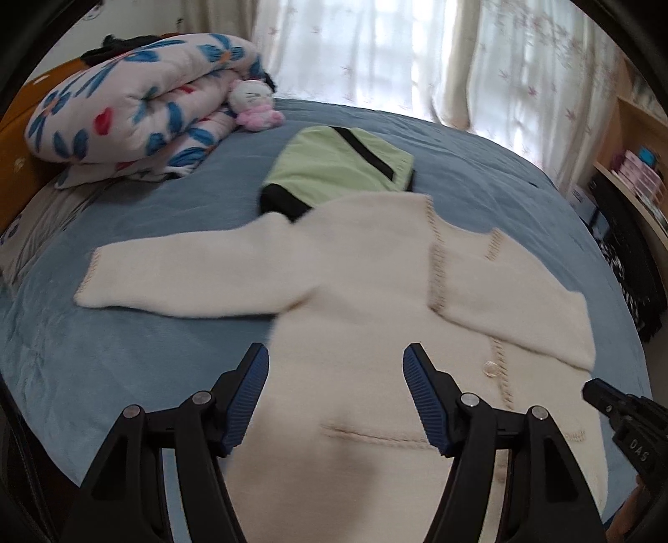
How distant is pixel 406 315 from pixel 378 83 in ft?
3.877

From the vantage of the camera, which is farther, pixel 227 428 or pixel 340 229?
pixel 340 229

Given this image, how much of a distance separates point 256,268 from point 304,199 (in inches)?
6.66

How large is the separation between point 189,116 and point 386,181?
50.2 cm

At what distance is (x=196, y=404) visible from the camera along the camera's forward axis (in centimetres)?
6.8

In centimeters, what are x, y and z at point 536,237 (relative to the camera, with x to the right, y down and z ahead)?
(51.6, -11.6, 49.2)

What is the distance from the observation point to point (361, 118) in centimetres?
87.3

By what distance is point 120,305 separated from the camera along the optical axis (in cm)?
27.2

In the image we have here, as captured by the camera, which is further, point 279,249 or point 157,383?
point 279,249

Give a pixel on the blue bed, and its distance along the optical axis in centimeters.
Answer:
(125, 343), 24.4 centimeters

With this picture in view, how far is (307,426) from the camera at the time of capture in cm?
21.2

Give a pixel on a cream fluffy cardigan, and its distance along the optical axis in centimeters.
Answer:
(368,301), 31.5 centimeters

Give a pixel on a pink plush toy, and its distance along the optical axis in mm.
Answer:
[255, 109], 649 mm

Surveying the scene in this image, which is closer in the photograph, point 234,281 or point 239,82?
point 234,281

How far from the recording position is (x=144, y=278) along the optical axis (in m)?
0.301

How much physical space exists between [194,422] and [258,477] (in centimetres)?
17.3

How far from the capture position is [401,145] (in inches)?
27.10

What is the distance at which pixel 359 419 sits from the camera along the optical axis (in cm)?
22.1

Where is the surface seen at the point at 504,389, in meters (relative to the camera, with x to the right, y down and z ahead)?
(0.211, 0.130, 0.243)

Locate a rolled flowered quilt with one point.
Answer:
[125, 125]

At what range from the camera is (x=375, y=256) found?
364 millimetres
